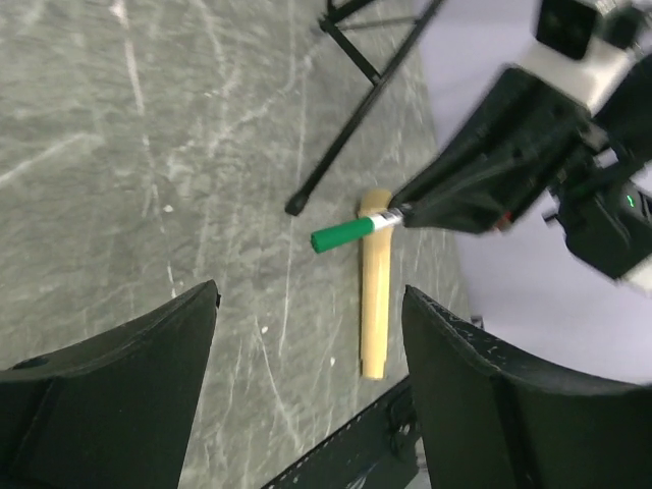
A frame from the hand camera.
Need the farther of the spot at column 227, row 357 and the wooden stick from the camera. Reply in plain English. The wooden stick is deeper.
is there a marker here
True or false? true
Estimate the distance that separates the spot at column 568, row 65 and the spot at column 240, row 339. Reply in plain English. Roughly 32.2 cm.
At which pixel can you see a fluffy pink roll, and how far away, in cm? I can't answer that: there isn't a fluffy pink roll in the photo.
